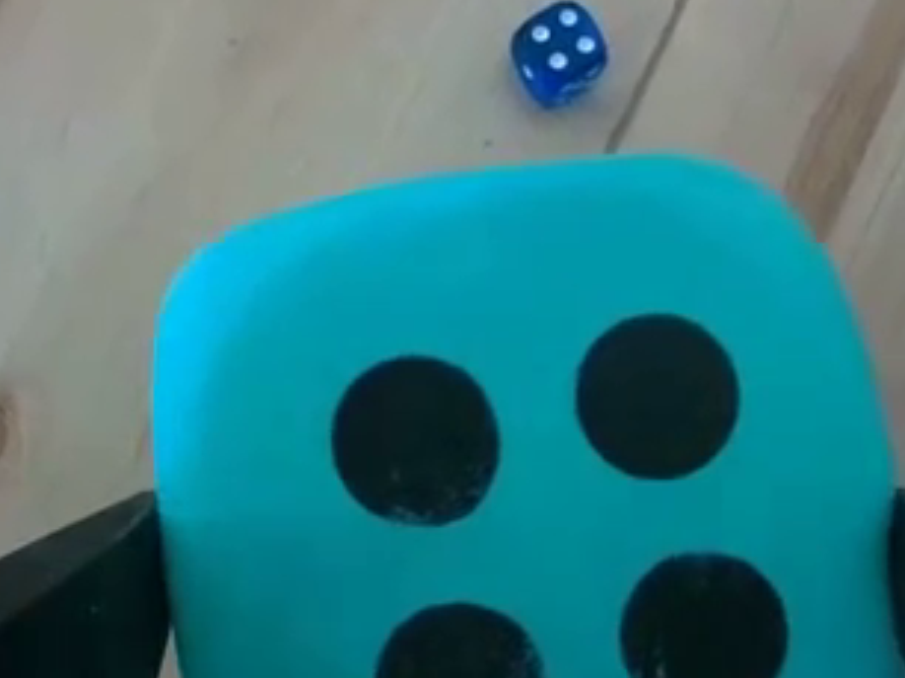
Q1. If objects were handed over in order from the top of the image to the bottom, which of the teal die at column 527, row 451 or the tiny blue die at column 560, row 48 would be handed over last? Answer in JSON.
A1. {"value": "the teal die"}

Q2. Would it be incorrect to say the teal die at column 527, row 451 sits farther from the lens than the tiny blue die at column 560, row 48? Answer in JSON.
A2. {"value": "yes"}

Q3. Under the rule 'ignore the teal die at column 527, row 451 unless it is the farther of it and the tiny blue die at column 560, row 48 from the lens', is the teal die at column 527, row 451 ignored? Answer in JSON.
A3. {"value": "yes"}

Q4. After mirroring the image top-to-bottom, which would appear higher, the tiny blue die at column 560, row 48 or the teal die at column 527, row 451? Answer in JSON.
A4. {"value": "the teal die"}

